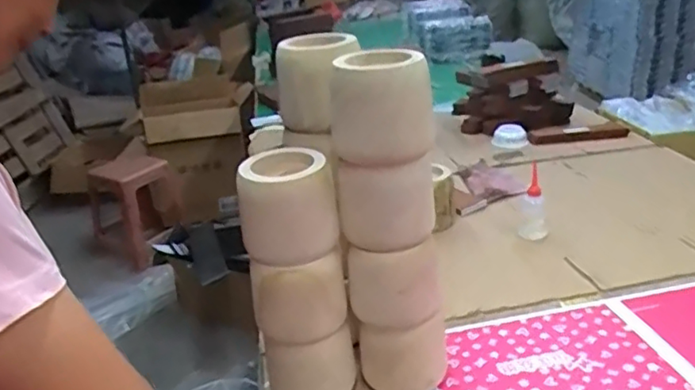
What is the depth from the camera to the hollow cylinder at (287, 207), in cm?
89.7
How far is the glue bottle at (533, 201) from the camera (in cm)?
140.2
